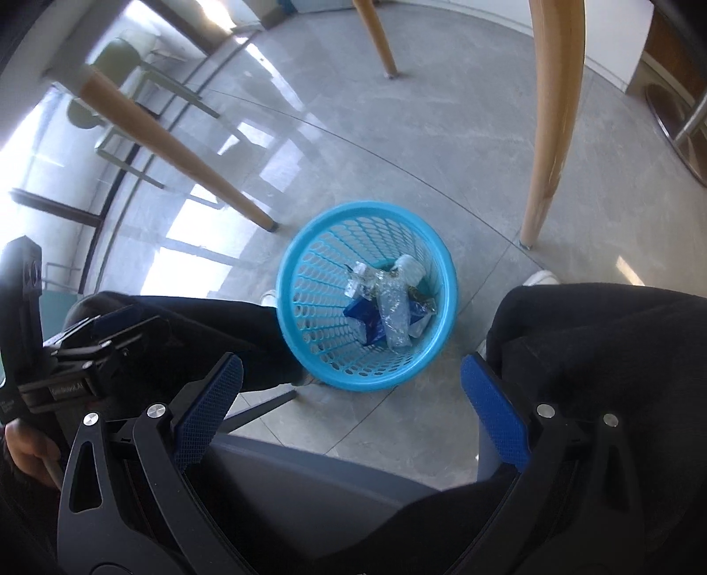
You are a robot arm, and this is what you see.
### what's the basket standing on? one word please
floor

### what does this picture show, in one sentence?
a view down at a blue mesh-style bin with some wrappers in it, between a seated person's legs, with a gripper's jaws in the foreground.

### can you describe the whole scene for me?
a light blue plastic basket with holes in its sides sits on a shiny grey tiled floor, holding some crumpled clear and blue wrappers. wooden furniture legs stand around it, and a pale green chair is off to the upper left. someone in dark trousers is seated in front of it, with black gripper jaws with blue pads at the bottom of the view.

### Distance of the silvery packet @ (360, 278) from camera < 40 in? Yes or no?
Yes.

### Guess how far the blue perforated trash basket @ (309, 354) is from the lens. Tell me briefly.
Looks like 15.4 in.

